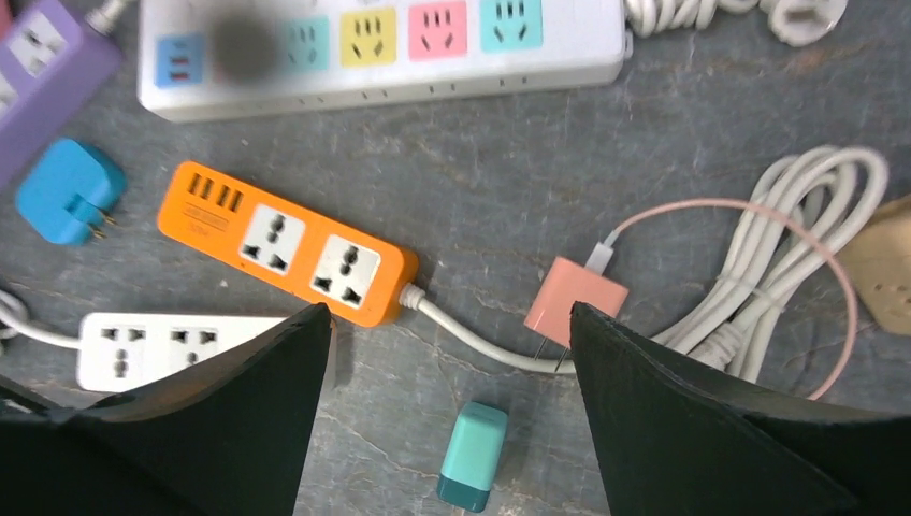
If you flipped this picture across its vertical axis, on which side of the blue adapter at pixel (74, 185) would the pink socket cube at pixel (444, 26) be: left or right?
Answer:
left
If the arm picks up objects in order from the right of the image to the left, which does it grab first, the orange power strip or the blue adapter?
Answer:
the orange power strip
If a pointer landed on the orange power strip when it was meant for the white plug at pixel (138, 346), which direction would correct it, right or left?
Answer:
left
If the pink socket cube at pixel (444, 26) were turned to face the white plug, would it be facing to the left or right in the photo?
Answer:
left
